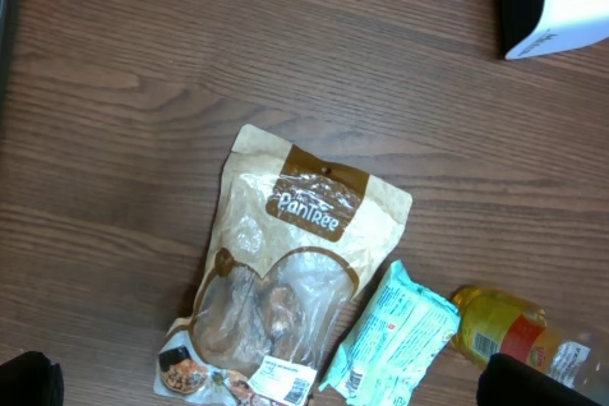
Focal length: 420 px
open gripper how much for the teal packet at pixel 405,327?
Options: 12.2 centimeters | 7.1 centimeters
7.1 centimeters
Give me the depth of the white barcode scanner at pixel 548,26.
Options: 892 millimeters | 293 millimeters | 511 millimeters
293 millimeters
